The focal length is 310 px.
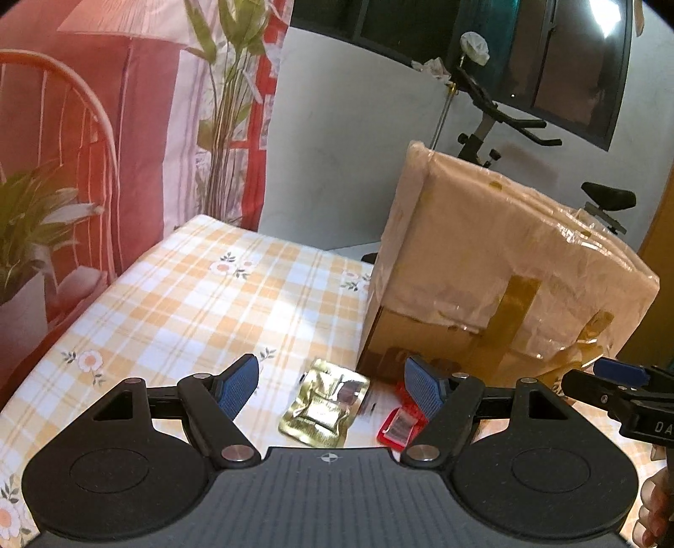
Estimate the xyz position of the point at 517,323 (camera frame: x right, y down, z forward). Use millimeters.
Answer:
(163, 33, 238)

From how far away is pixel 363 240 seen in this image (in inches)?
65.11

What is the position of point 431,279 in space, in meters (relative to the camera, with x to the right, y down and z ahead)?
(0.080, -0.005, 0.241)

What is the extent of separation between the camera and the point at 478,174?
0.639 feet

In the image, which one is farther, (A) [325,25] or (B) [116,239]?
(A) [325,25]

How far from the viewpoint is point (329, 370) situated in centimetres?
29.5

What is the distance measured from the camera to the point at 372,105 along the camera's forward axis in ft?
3.937

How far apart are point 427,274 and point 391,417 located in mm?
138

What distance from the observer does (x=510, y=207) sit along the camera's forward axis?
19.5 cm

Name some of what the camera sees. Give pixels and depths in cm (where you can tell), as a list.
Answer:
- gold foil snack packet (322, 407): 26.7 cm
- potted plant (30, 236)
- plastic-lined cardboard box (497, 270): 22.3 cm
- red snack packet (400, 426): 26.7 cm
- exercise bike (485, 128): 109.1 cm
- red chair (63, 127)

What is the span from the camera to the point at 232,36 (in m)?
0.417

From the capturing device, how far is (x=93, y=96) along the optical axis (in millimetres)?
227

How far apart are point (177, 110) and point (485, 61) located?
5.383 feet

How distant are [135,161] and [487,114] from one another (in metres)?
1.161

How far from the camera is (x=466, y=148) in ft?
3.875

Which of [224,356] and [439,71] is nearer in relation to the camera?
[224,356]

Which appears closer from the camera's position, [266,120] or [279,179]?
[266,120]

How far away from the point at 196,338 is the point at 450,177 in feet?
0.914
